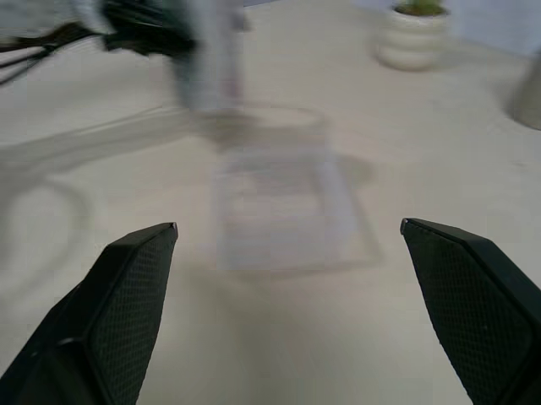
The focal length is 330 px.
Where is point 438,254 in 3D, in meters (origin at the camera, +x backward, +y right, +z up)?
(-0.082, 0.043, -0.013)

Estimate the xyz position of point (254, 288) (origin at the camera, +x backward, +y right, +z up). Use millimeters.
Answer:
(-229, -8, -60)

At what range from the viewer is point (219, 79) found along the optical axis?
23.3 centimetres

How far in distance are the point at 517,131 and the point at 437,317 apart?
416 millimetres

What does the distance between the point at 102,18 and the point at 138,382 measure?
233 millimetres

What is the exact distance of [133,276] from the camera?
0.070 m

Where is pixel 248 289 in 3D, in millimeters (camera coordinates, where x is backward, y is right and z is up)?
(-228, -11, -61)

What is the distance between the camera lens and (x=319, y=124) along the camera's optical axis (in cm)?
40.0

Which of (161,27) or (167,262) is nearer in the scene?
(167,262)

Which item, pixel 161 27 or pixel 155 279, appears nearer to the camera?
pixel 155 279

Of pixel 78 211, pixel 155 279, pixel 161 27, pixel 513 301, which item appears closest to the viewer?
pixel 513 301

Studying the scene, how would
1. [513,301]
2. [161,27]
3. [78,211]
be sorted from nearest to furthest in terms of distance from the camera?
[513,301]
[161,27]
[78,211]

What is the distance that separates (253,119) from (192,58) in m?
0.198

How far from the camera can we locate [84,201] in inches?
11.96

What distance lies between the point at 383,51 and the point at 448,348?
552 mm

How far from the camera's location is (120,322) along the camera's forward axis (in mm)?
64

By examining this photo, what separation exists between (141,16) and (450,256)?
219 mm

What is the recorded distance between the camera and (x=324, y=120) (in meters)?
0.409

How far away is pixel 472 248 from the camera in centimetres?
7.1

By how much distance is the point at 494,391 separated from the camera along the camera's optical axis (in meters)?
0.063

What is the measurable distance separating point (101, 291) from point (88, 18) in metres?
0.229

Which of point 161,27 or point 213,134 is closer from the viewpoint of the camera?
point 161,27

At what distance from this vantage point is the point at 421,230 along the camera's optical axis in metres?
0.091
